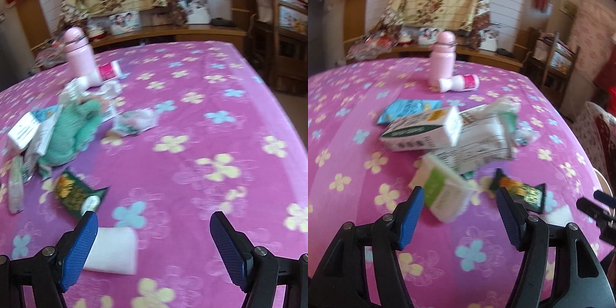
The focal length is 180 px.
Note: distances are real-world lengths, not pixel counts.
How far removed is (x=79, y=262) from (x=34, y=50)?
223.9 cm

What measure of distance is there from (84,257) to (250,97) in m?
0.351

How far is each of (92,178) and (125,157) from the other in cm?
5.0

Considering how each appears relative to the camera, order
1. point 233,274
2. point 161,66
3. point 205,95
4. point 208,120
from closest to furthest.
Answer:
point 233,274, point 208,120, point 205,95, point 161,66

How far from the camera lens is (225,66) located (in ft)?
1.337

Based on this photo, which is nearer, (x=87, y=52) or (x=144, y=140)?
(x=144, y=140)

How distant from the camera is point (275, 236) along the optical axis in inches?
5.30

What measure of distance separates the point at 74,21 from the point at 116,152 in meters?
1.577

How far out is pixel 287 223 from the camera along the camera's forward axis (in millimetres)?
140

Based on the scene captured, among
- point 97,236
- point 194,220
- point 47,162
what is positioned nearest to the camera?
point 97,236

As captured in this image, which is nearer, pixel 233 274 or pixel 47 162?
pixel 233 274

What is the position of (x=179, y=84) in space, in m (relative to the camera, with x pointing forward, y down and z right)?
(0.357, -0.146, 0.054)

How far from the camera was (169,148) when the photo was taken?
0.234 metres

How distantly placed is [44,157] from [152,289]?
20.7cm

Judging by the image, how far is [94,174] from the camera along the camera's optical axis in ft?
0.734

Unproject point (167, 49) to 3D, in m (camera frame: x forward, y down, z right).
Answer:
(0.567, -0.372, 0.049)

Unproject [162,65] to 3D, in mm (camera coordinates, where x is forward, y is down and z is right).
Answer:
(449, -240, 24)

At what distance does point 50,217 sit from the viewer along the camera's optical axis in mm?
187

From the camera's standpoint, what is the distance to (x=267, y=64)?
104.1 cm

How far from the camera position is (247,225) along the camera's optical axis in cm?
15.0

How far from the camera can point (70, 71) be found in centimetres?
59.9

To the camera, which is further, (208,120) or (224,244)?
(208,120)

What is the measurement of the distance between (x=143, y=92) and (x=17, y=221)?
0.319 metres
